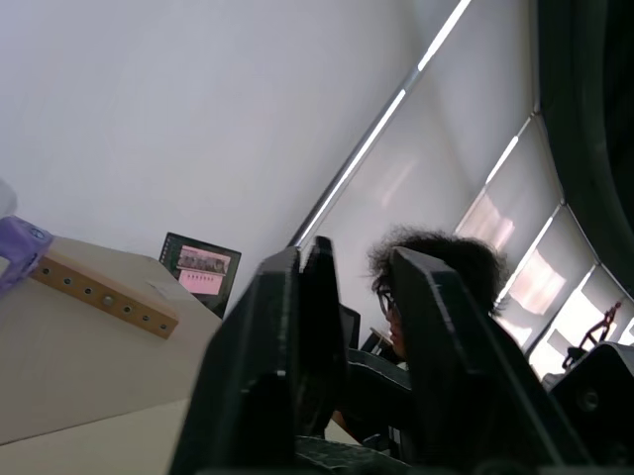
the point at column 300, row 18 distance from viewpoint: 104 cm
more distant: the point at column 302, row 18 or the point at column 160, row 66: the point at column 302, row 18
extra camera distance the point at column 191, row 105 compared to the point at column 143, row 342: 42 cm
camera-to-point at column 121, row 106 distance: 80 cm
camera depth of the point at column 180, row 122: 91 cm
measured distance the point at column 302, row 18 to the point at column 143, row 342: 92 cm
